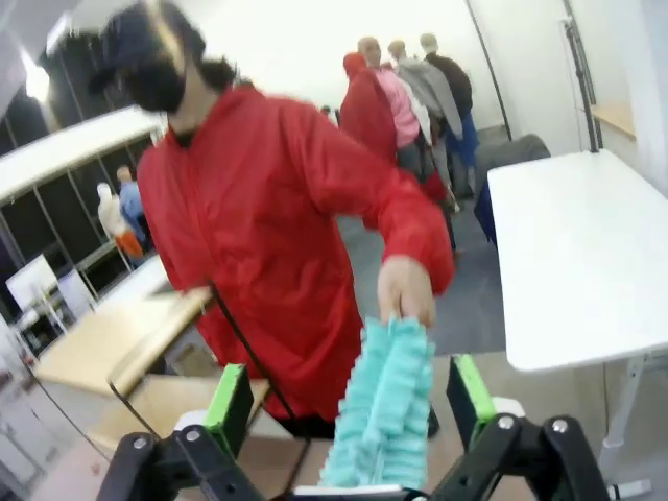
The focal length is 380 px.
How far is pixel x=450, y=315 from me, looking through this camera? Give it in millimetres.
Around 2137 millimetres.
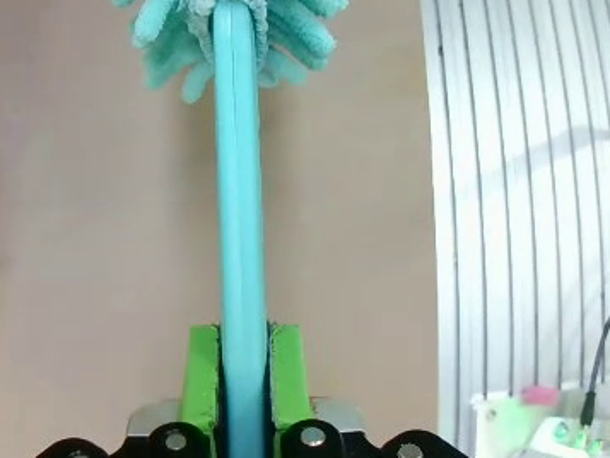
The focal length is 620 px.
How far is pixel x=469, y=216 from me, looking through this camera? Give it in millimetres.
Around 609 millimetres.
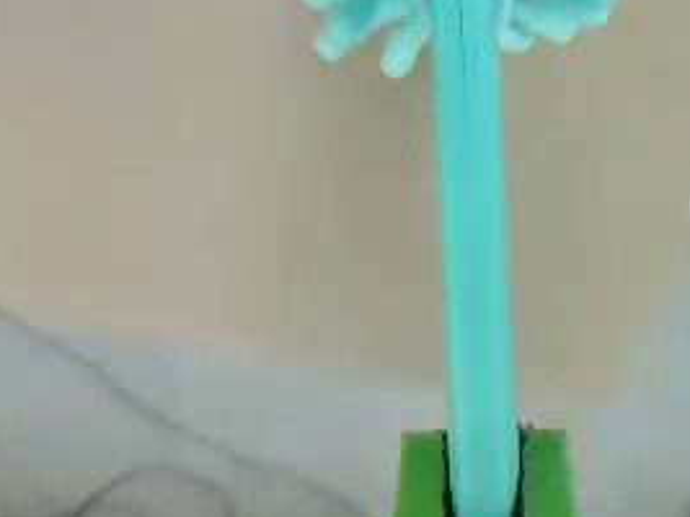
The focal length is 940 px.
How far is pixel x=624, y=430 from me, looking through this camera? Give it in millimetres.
Around 1659 millimetres.
